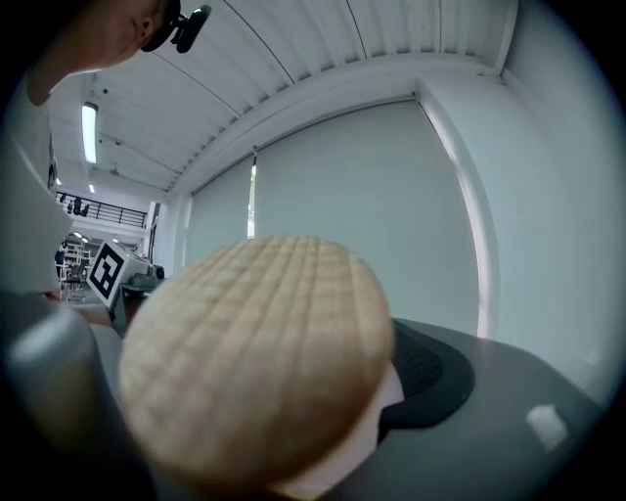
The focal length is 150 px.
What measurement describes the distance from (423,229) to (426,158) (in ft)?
1.631

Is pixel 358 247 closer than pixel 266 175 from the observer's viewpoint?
Yes

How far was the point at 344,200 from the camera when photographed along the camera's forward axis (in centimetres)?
97.1

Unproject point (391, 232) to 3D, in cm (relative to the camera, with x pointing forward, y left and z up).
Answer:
(82.2, -46.1, 9.0)

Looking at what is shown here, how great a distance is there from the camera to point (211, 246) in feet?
5.464

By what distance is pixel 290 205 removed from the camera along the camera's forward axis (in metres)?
1.164

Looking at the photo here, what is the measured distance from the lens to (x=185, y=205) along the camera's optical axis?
6.942 ft

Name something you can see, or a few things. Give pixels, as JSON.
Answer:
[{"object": "wooden lid", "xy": [257, 353]}]

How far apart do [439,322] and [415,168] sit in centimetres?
94.6

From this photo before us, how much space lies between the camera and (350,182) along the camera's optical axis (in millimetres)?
965

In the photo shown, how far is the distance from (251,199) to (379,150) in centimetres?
122.4

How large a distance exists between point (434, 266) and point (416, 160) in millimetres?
682

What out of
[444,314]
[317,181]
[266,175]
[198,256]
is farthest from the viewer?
[198,256]

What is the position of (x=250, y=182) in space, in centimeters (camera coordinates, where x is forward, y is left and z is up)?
(144.4, 69.0, 70.2)

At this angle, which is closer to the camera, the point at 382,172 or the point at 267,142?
the point at 382,172

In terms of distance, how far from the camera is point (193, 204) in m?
2.149

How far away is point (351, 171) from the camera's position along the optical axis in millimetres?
968

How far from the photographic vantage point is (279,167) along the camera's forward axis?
127.8cm
